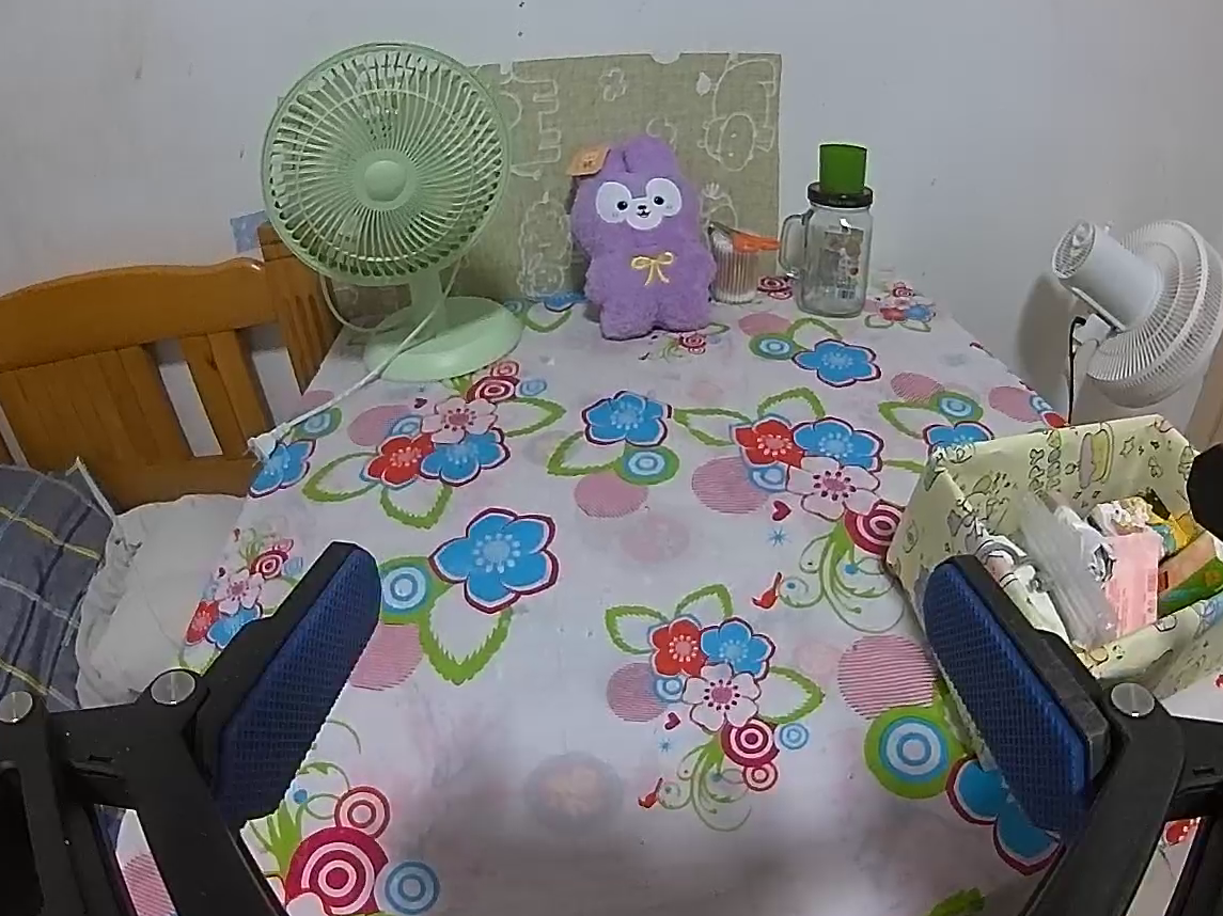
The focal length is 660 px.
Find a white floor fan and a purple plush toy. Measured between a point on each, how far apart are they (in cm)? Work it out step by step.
White floor fan: at (1154, 287), depth ≈ 72.7 cm
Purple plush toy: at (638, 210), depth ≈ 68.5 cm
Offset across the image ≈ 73.1 cm
Depth offset = 72.7 - 68.5 = 4.2 cm
Distance = √(offset across the image² + depth offset²) = √(73.1² + 4.2²) = 73.2 cm
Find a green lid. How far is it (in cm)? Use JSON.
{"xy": [840, 162], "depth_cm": 65.6}
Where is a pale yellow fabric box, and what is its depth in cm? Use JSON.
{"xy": [1082, 466], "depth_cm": 34.9}
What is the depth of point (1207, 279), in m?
0.642
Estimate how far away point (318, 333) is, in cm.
73.8
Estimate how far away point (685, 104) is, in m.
0.735
